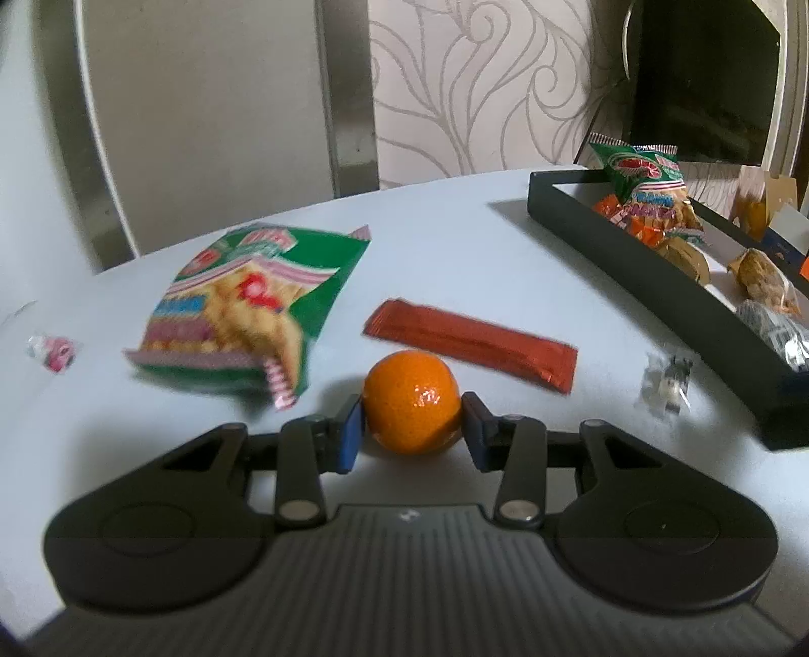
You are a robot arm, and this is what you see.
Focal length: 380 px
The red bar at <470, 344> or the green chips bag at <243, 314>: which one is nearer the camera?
green chips bag

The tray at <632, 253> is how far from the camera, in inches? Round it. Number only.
9

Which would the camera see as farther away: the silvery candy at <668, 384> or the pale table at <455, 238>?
pale table

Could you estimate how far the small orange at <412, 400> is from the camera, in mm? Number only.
127

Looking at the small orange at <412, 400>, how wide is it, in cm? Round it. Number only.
3

